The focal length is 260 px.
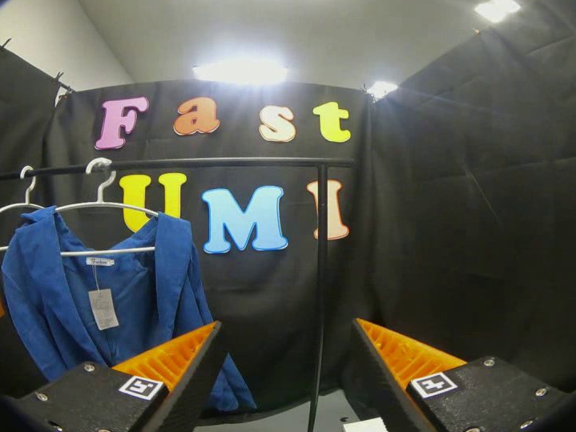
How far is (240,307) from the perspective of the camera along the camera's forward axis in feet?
3.131

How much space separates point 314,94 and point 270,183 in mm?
614

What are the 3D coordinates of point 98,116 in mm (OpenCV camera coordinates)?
(-971, -567, 947)

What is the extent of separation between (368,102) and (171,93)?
1.042 metres

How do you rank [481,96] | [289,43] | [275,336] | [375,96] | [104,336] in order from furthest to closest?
[289,43] → [375,96] → [275,336] → [481,96] → [104,336]

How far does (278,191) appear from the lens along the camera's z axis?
3.498ft

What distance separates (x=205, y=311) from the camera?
0.480 meters

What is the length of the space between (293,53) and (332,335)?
9.590 ft

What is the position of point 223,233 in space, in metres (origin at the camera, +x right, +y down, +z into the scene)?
(-0.255, 0.081, 0.999)

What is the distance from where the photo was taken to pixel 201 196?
3.313ft

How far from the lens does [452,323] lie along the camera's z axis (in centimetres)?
61.8

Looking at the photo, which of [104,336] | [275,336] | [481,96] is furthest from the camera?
[275,336]

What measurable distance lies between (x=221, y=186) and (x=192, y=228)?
231 mm

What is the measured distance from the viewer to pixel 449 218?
2.316ft

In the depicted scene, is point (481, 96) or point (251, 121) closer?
point (481, 96)

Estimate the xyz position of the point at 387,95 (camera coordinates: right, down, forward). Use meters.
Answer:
(0.496, -0.676, 1.077)

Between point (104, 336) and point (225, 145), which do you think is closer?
point (104, 336)

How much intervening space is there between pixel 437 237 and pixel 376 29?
2.422 metres

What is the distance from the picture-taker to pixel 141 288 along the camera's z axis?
1.312 feet

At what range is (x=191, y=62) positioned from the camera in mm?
2295

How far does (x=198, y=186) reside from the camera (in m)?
1.014

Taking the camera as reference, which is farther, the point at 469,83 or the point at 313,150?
the point at 313,150

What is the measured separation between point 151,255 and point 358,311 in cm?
94.4
